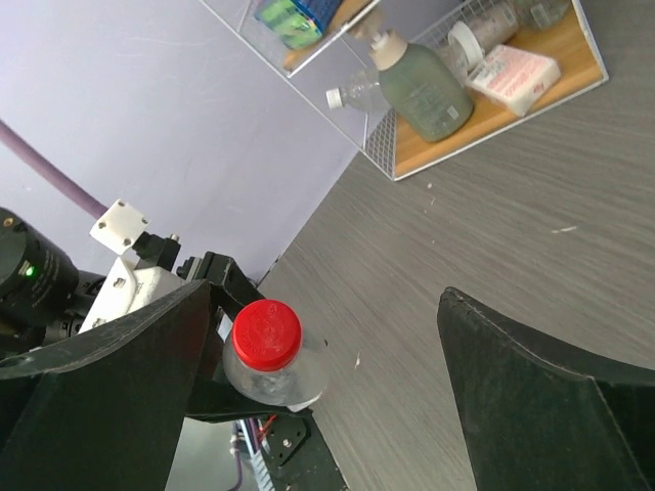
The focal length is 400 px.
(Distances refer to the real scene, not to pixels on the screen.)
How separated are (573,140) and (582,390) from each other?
1.552 ft

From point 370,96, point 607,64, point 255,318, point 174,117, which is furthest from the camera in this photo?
point 174,117

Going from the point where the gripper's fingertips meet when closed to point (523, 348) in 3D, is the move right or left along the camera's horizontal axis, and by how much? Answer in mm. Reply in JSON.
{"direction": "right", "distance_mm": 45}

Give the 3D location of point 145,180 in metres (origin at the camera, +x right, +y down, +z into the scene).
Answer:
(-0.320, -0.113, 0.696)

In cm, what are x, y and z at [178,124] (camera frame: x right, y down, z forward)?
(-25.5, -20.5, 67.6)

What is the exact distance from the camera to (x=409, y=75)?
0.505 m

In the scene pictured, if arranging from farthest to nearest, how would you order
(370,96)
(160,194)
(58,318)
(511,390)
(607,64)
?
(160,194) → (370,96) → (607,64) → (58,318) → (511,390)

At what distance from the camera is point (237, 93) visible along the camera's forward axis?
69.0 cm

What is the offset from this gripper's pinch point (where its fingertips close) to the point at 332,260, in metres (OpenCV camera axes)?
(0.008, 0.007, 0.516)

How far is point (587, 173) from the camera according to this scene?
0.421 metres

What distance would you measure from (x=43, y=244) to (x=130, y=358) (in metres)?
0.160

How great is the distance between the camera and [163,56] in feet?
2.042

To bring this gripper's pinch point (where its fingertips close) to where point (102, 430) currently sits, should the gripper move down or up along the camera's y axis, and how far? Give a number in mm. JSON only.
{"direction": "down", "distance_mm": 20}

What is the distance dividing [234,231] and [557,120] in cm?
58.0

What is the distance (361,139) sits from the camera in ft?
2.583

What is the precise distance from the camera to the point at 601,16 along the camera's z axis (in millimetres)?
498

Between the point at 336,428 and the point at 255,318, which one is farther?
the point at 336,428

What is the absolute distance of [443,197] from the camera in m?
0.551

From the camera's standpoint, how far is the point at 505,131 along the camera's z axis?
52.5 centimetres

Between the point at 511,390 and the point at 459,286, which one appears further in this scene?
the point at 459,286

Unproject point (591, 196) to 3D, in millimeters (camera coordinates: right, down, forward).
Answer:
(269, -49, 408)

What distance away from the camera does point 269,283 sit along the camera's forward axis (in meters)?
0.769

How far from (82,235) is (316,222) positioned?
0.413 meters

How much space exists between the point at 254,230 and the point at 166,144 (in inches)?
9.23

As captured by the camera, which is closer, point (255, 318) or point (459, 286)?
point (255, 318)

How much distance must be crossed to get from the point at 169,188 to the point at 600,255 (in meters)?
0.652

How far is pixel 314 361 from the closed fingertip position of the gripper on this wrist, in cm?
10.6
